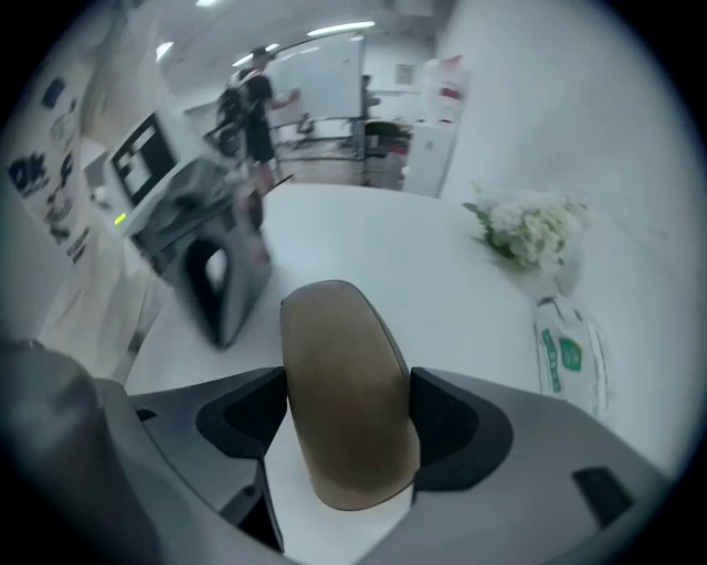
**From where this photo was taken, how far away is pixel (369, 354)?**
84 millimetres

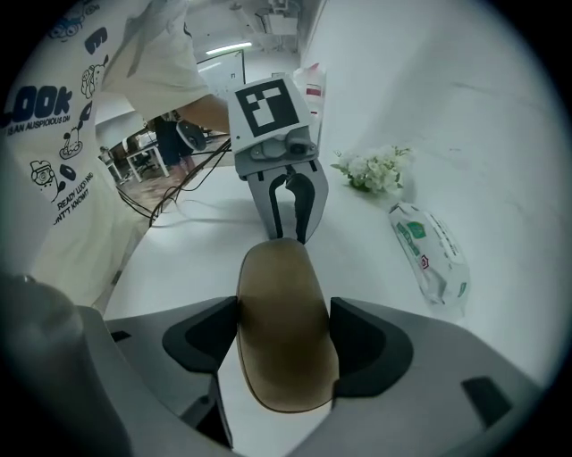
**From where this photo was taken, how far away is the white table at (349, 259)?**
183 millimetres

